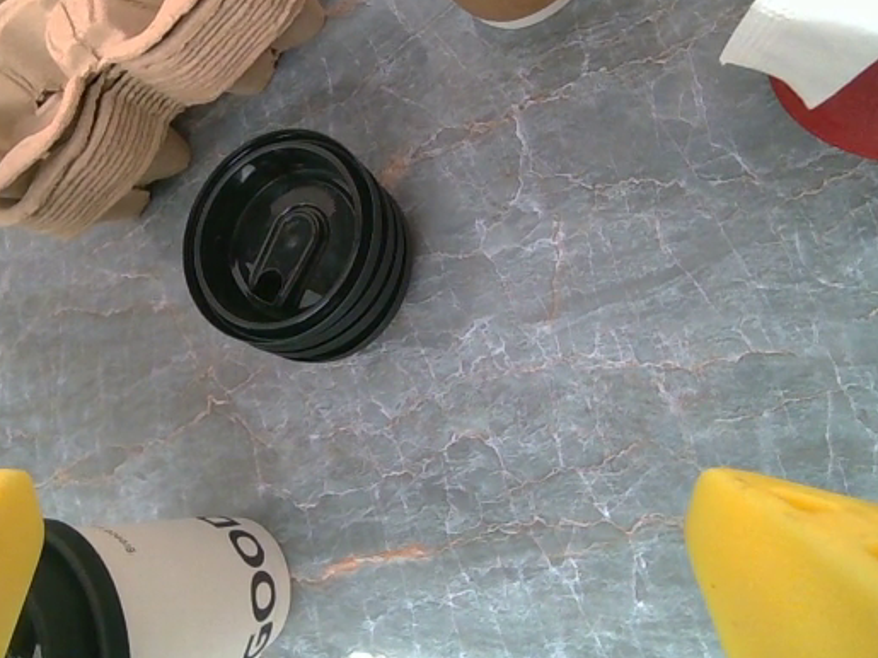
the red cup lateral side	right
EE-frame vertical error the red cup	up: 1.9 cm
